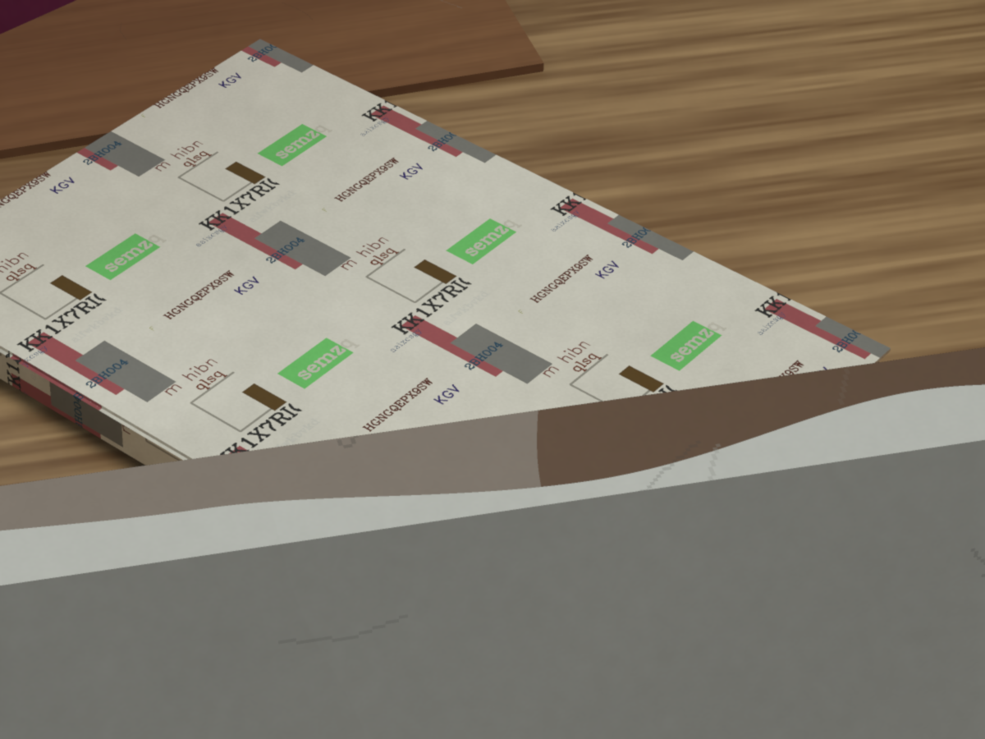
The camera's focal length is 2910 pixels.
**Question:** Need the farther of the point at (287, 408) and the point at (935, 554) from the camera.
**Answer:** point at (287, 408)

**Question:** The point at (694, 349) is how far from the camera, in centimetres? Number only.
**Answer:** 73.5

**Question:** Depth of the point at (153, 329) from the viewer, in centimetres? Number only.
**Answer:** 73.4

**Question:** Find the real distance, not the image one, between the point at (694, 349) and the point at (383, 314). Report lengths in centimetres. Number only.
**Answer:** 8.0

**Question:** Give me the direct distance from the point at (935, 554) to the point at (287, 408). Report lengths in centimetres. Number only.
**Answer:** 30.0

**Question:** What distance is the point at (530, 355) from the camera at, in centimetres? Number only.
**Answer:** 73.1

